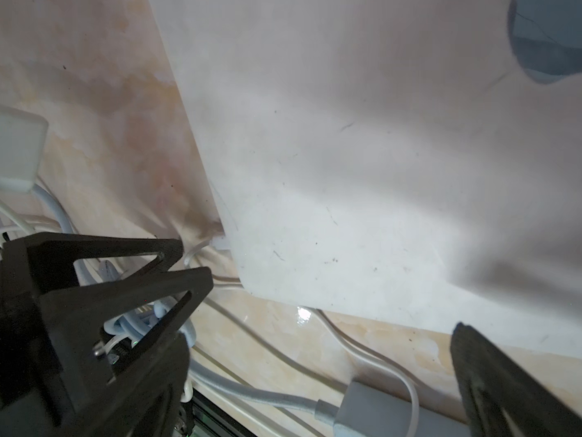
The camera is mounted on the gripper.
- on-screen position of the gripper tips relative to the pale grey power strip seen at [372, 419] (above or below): above
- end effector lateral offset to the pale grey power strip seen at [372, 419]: 3cm right
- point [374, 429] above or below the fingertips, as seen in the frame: below
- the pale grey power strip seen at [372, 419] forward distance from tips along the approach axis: 2cm
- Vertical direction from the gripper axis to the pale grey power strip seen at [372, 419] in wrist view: down
